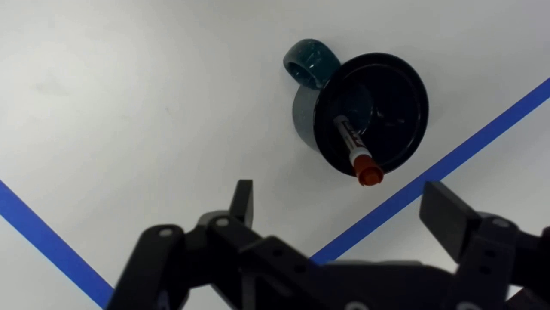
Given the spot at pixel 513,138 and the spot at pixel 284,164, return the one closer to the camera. spot at pixel 284,164
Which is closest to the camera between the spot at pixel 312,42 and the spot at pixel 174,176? spot at pixel 312,42
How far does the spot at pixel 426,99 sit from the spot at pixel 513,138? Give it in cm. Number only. 21.9
